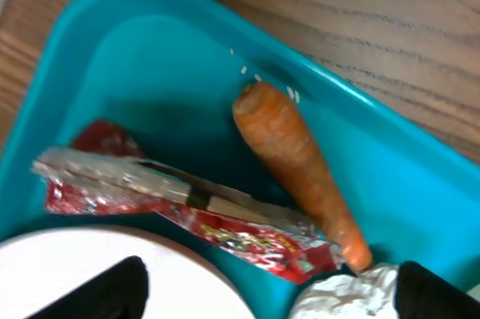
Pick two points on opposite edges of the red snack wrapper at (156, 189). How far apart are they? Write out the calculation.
True span ≈ 12.6 cm
Edge pixels: (41, 156), (317, 235)
Apparent span = √((317 − 41)² + (235 − 156)²) = 287 px
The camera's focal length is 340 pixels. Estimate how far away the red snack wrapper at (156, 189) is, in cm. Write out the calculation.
Distance from the camera = focal length × true span / apparent span = 340 × 12.6 / 287 = 14.9 cm
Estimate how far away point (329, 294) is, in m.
0.18
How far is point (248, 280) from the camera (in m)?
0.20
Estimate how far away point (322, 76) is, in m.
0.16
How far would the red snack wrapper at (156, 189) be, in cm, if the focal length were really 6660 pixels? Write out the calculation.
Distance from the camera = focal length × true span / apparent span = 6660 × 12.6 / 287 = 292.4 cm
